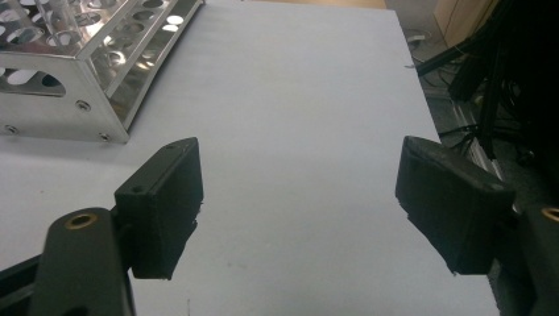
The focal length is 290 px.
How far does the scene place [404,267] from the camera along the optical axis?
16.3 centimetres

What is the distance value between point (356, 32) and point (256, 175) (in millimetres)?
229

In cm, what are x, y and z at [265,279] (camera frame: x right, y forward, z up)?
(-0.7, 15.6, -6.6)

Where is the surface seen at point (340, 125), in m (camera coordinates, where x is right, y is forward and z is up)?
(0.051, 0.233, 0.027)

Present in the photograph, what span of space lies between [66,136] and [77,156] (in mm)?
20

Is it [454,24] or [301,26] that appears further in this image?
[454,24]

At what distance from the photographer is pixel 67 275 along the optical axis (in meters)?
0.052

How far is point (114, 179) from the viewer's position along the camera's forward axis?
0.638 feet

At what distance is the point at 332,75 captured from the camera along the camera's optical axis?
10.82 inches

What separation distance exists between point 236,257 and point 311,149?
0.096m

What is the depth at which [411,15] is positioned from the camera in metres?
1.874

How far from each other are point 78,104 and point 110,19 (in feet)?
0.195

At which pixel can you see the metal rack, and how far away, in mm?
[79,73], 164 mm

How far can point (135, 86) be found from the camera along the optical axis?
0.229m

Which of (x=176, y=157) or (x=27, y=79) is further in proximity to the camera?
(x=27, y=79)

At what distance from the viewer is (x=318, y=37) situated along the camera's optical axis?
32.0cm

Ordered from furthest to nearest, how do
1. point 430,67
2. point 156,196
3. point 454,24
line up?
point 454,24 → point 430,67 → point 156,196

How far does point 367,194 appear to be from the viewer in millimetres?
193
